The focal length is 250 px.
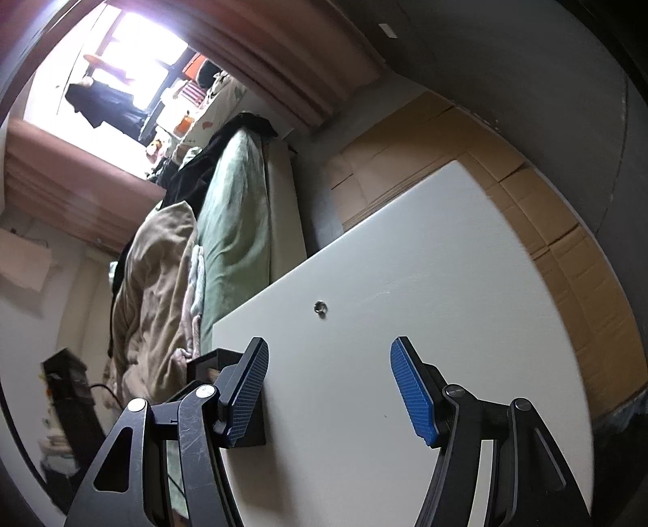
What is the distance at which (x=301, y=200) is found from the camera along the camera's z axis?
117.5cm

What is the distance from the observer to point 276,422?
0.781ft

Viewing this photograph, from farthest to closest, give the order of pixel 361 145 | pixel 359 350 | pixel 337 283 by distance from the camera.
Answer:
pixel 361 145, pixel 337 283, pixel 359 350

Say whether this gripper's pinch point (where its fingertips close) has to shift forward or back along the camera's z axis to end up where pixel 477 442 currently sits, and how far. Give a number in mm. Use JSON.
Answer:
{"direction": "back", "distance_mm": 83}

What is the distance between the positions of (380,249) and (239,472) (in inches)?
12.96

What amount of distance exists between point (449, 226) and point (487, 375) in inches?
4.67

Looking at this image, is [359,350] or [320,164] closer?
[359,350]

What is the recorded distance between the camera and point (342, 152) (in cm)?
110.0

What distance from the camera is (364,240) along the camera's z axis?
0.243 metres

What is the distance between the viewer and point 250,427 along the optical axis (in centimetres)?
23.3

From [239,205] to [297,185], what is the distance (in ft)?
2.147

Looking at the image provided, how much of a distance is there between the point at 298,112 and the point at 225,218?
971mm

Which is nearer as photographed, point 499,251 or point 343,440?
point 499,251

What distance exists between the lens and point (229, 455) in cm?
26.5

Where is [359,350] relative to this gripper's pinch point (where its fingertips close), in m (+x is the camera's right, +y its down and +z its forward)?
(0.026, 0.025, 0.078)

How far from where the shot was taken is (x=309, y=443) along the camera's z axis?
20.3cm

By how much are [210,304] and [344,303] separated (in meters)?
0.344

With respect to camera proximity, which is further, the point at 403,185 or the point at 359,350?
the point at 403,185

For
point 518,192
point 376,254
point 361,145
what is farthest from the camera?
point 361,145

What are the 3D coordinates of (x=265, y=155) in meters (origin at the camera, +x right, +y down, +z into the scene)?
(-0.281, -0.557, 1.005)

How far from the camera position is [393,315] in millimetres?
197

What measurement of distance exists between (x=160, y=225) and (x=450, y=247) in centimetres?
72.7

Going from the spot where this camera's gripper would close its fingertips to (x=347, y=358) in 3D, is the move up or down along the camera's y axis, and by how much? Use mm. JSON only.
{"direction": "down", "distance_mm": 34}

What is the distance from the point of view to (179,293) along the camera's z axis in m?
0.509

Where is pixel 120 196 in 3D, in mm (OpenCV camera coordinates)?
(-1546, -620, 1305)

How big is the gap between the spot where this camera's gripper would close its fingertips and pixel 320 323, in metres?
0.118

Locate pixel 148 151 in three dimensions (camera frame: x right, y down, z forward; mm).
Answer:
(-1761, -1252, 1749)
